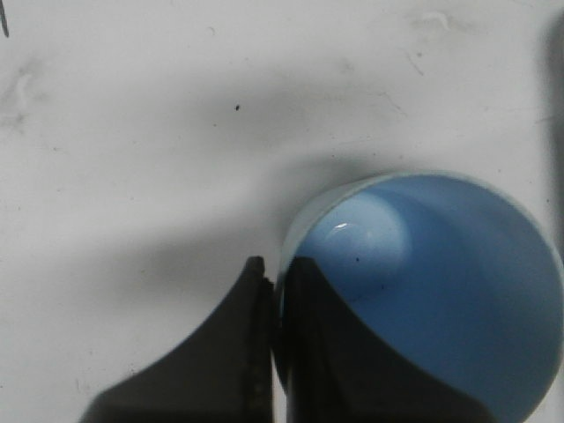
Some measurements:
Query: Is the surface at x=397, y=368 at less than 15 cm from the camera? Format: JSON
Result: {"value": true}
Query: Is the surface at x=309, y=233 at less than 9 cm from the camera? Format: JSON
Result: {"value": false}
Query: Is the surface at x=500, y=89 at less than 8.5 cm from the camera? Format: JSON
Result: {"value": false}
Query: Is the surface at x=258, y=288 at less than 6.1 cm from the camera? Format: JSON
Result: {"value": false}
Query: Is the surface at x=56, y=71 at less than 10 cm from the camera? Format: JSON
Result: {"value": false}
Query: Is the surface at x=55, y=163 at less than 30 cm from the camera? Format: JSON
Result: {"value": true}
